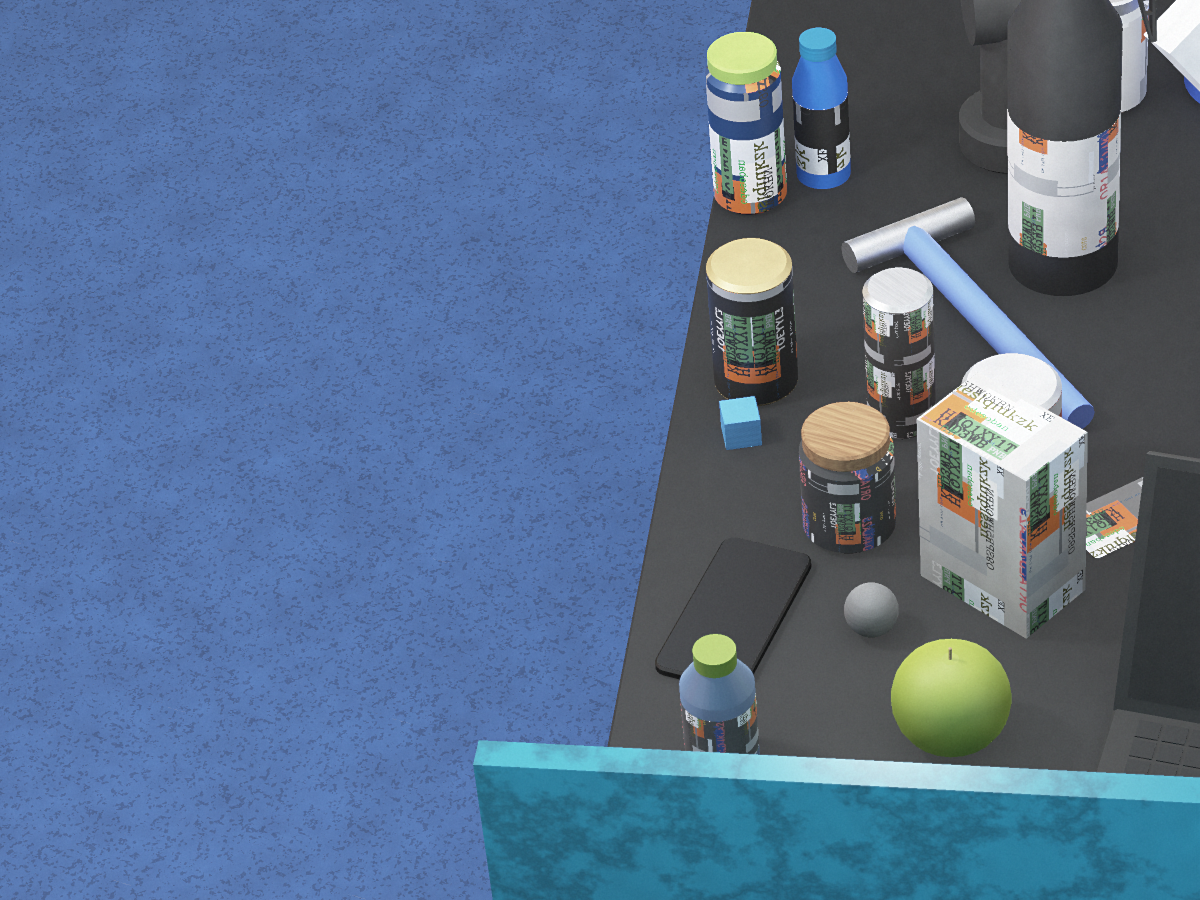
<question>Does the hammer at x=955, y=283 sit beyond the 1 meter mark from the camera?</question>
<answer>yes</answer>
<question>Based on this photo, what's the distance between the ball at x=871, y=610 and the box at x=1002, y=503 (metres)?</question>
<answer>0.13 meters</answer>
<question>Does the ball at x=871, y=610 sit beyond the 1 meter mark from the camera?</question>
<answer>yes</answer>
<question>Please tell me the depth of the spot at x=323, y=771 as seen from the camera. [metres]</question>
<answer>3.54 meters</answer>
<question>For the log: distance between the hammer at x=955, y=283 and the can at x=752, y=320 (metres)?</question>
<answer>0.21 meters</answer>
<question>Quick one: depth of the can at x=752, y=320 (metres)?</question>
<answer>2.84 meters</answer>
